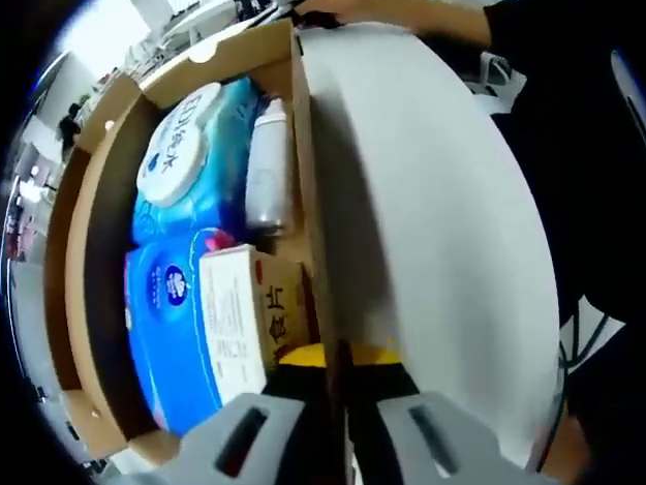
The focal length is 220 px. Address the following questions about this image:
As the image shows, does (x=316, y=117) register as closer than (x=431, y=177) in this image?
No

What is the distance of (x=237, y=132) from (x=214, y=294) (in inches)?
4.45

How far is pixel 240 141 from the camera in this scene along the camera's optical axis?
136 millimetres

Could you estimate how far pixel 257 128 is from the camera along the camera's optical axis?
0.471ft

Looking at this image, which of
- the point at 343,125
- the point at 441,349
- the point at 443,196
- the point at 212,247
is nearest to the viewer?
the point at 212,247

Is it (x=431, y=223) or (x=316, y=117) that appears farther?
(x=316, y=117)

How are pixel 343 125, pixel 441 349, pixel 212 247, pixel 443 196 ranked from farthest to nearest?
pixel 343 125 → pixel 443 196 → pixel 441 349 → pixel 212 247

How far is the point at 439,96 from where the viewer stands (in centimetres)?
17.0

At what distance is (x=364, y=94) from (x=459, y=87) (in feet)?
0.414

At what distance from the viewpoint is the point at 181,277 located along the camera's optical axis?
0.095 meters

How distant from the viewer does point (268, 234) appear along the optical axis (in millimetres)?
139

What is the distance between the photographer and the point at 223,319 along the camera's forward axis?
8.2 centimetres

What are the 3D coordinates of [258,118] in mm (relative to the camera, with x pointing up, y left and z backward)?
(98, 52, -148)

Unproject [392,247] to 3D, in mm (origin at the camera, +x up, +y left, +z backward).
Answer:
(-3, -48, -146)

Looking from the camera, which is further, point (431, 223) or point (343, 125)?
point (343, 125)

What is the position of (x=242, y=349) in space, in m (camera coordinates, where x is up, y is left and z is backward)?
(-0.044, 0.034, -0.078)

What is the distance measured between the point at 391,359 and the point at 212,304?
8.2 cm

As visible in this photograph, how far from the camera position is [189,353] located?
8.5 centimetres

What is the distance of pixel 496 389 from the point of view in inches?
4.24

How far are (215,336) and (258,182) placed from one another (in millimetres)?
94

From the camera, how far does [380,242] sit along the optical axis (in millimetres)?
147

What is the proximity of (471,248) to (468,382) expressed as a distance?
0.351ft

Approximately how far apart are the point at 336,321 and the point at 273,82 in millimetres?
208
